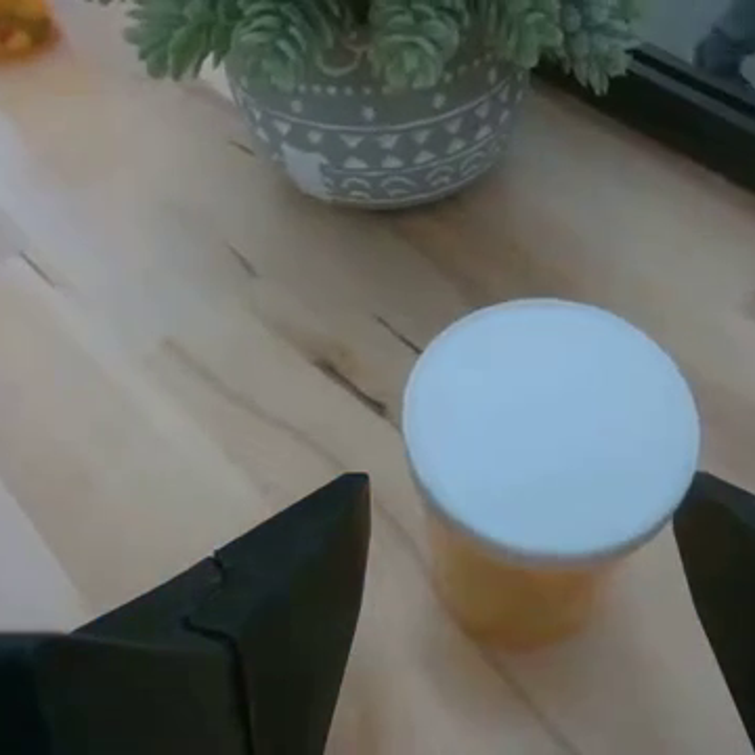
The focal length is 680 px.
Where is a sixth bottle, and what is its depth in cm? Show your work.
Pixel: (552, 454)
Opposite edges: (423, 495), (698, 440)
Span in the image = sqrt((698 - 423)^2 + (495 - 440)^2) = 280 px
True span ≈ 4.0 cm
Depth = focal length * true span / span in the image = 680 * 4.0 / 280 = 9.7 cm
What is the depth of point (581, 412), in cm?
9.9
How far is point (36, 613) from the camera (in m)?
0.149
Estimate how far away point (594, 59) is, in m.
0.171
